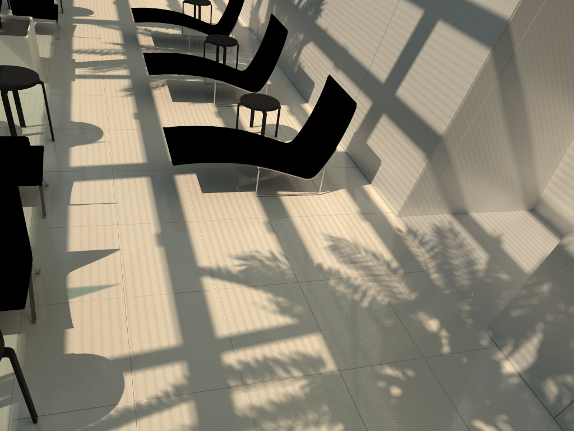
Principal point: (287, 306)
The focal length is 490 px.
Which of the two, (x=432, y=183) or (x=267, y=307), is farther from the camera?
(x=432, y=183)

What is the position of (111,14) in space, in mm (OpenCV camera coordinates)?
(-3754, -6236, 10440)

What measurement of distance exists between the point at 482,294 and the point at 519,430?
1668 mm

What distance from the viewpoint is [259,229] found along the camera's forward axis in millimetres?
5409

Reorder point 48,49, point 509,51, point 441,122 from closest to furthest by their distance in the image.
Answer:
point 509,51, point 441,122, point 48,49

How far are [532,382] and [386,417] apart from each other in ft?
4.69

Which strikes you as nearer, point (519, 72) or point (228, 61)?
point (519, 72)

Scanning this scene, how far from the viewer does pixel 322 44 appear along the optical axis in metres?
8.03

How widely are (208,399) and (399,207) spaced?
359cm

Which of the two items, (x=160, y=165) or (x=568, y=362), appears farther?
(x=160, y=165)

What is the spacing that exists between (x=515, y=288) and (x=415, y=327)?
149cm

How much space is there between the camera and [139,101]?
7410 mm

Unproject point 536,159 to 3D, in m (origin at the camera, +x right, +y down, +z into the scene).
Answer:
(3.10, -1.82, 6.06)

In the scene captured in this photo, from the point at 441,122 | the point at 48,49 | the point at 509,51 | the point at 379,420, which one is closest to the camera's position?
the point at 379,420

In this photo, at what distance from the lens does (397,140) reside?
611 centimetres

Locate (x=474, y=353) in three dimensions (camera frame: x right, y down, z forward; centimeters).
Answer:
(171, 43, 447)

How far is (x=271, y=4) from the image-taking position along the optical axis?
33.1ft

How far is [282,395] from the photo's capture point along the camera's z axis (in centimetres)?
382

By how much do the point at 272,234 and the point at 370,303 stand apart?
4.54ft

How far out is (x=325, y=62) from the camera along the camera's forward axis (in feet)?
25.9

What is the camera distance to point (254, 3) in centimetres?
1098

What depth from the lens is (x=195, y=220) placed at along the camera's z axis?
5.38m

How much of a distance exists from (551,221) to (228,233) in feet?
14.0
